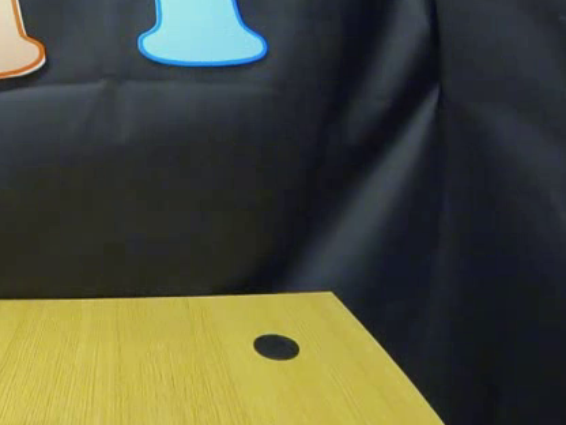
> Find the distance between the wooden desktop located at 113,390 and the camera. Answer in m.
0.357 m.
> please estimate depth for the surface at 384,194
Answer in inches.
27.3 in.
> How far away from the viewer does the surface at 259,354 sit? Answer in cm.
46.8 cm.
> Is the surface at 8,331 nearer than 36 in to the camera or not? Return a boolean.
True
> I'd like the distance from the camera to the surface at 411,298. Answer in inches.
29.8 in.
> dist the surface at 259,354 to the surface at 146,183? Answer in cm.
27.4 cm.
